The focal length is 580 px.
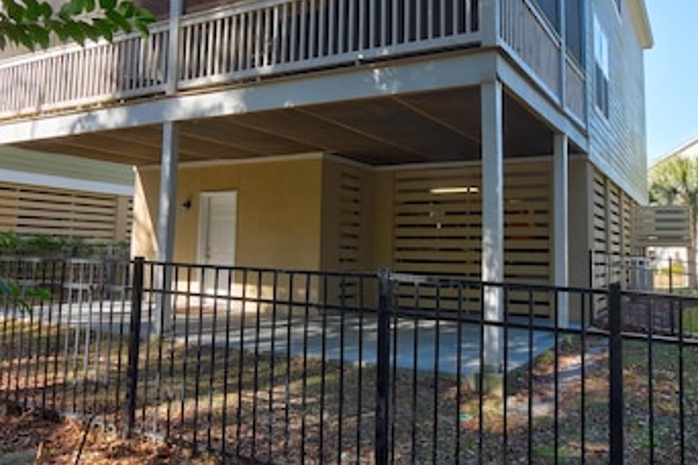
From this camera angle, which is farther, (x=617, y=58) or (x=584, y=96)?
(x=617, y=58)

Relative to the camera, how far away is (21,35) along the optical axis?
2087 mm

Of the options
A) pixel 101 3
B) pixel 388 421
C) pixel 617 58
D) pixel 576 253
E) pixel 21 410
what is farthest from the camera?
pixel 617 58

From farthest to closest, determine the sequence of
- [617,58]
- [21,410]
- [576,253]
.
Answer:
[617,58], [576,253], [21,410]

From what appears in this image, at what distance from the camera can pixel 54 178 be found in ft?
53.4

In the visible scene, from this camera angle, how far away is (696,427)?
505 centimetres

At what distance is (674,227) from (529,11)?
12702mm

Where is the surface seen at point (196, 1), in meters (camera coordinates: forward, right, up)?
(9.69, -2.52, 3.91)

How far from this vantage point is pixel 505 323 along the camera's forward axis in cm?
324

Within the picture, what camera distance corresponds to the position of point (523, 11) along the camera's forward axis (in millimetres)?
6761

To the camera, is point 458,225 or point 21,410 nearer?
point 21,410

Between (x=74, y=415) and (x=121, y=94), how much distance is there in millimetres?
4969

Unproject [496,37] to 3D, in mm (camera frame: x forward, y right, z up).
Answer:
(5690, 1506, 1979)

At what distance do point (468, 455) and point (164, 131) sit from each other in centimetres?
606

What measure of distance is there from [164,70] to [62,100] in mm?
2134

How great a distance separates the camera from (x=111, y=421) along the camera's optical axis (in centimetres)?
507

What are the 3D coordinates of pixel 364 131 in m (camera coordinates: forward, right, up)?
(8.42, 0.25, 1.49)

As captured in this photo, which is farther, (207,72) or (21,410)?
(207,72)

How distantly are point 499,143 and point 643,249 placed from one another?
47.6 ft

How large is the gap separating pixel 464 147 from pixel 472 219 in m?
1.62

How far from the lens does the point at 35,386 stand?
5967 mm

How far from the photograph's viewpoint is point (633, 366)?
7324 millimetres

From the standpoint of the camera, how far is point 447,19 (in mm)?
6833
